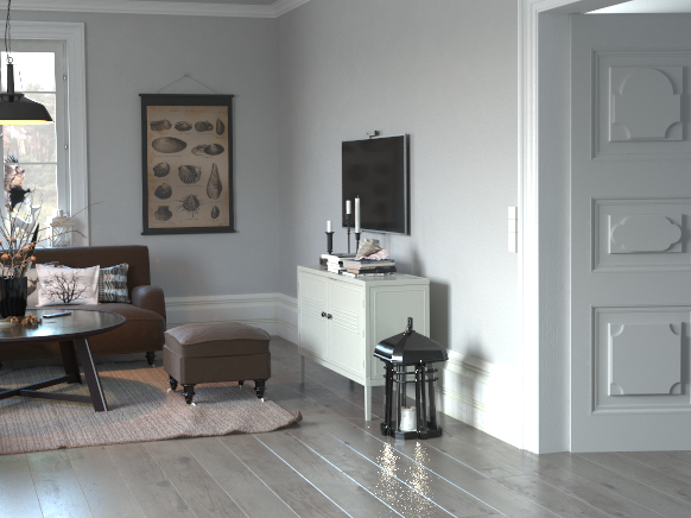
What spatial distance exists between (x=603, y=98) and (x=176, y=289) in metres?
4.49

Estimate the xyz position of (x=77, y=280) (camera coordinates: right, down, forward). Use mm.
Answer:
(-1896, 157, 7344)

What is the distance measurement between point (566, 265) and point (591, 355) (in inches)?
17.4

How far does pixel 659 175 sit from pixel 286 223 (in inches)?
160

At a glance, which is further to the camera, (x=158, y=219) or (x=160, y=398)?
(x=158, y=219)

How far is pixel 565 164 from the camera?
16.5 feet

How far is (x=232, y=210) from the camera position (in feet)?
28.4

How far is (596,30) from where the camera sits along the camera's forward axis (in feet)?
16.4

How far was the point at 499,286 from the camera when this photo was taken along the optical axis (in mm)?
5404

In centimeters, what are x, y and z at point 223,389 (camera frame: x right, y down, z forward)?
(-76, 81, 654)

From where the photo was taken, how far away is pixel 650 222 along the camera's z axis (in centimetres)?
507

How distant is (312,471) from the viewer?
4771 mm

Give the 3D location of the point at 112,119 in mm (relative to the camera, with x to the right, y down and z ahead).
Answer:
(-1862, -1114, 8267)

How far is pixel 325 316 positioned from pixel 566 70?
6.93 feet

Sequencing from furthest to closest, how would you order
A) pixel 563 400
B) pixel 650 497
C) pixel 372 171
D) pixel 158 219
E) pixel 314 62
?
pixel 158 219
pixel 314 62
pixel 372 171
pixel 563 400
pixel 650 497

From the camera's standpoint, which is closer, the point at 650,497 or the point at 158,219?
the point at 650,497

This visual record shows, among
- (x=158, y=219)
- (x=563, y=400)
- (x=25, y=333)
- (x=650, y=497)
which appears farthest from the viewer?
(x=158, y=219)

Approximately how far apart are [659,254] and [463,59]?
145 cm

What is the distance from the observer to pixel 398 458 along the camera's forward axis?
5006 millimetres

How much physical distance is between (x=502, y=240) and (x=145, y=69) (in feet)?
13.4

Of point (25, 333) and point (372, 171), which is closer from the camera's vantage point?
point (25, 333)

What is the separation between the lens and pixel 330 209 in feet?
25.1

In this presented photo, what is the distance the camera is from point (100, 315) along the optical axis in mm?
6401
